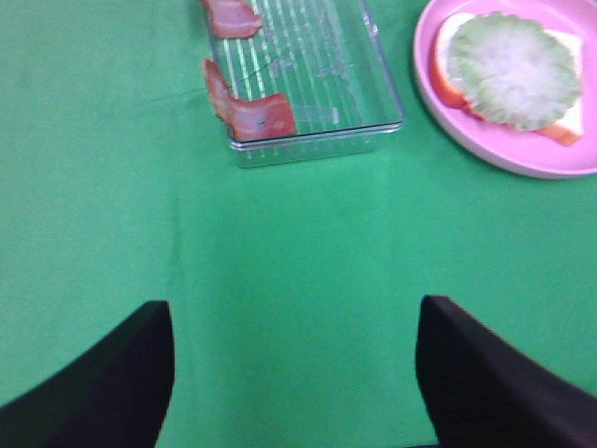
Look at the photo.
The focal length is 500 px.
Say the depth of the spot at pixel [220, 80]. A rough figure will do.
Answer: roughly 0.34m
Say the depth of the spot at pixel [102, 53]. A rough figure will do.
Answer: roughly 0.41m
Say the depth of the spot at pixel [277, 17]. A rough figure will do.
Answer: roughly 0.45m
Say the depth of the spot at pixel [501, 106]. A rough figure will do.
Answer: roughly 0.41m
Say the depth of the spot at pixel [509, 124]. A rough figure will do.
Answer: roughly 0.42m
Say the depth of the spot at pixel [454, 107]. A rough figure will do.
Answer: roughly 0.42m
